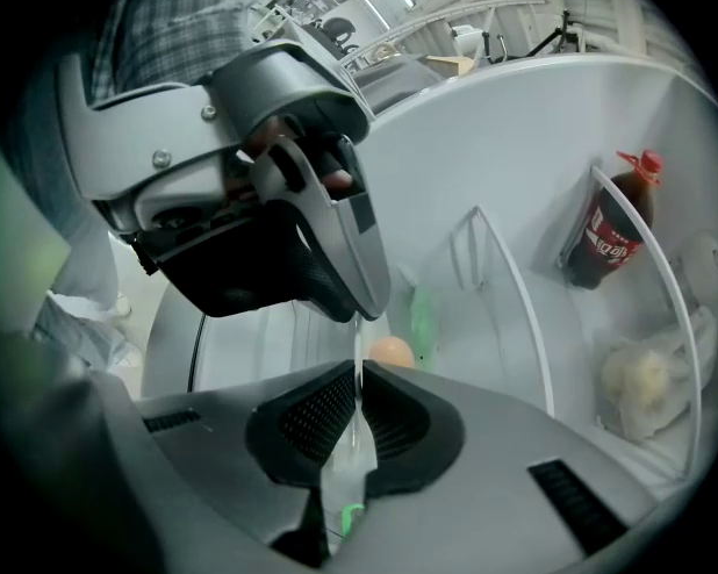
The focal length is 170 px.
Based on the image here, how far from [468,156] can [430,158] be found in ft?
0.14

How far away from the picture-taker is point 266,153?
6.8 centimetres

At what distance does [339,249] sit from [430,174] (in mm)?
148

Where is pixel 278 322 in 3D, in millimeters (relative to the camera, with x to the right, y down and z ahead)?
(-127, 57, 262)

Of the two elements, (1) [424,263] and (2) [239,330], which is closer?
(2) [239,330]

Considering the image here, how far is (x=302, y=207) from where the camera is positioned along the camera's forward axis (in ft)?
0.27

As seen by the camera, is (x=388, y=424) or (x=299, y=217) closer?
(x=388, y=424)

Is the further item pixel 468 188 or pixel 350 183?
pixel 468 188

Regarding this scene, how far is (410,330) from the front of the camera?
1.089 feet

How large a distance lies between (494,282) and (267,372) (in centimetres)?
50.0

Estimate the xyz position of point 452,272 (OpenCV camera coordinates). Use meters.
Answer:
(0.191, -0.028, 0.334)

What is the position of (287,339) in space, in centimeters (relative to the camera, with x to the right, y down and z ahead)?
(-11.5, 8.6, 26.7)

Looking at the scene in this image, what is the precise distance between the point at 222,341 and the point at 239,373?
0.155ft

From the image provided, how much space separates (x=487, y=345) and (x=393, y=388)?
39.5cm

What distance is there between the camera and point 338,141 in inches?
3.29

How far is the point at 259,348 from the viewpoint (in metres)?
0.22

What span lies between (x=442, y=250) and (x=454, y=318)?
0.684ft

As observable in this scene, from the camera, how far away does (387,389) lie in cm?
6.6

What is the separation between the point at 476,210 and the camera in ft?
0.64

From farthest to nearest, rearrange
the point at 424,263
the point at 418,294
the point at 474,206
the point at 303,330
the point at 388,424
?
the point at 418,294 > the point at 424,263 > the point at 303,330 > the point at 474,206 > the point at 388,424

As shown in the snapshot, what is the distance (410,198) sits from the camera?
0.622 feet

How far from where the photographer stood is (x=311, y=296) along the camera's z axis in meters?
0.12

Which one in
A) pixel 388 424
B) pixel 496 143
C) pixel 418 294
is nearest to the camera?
pixel 388 424
